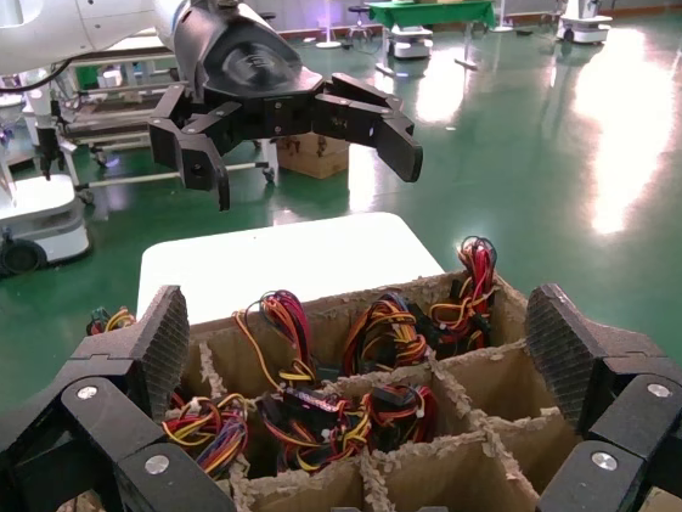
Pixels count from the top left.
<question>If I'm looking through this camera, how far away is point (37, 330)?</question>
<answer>About 7.0 feet.</answer>
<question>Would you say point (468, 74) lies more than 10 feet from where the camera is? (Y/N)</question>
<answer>Y.</answer>
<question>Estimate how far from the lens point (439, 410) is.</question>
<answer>About 1.4 feet.</answer>
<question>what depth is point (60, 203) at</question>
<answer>About 7.7 feet.</answer>
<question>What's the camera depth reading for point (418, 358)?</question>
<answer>About 1.5 feet.</answer>
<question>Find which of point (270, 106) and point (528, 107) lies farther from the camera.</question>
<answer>Point (528, 107).</answer>
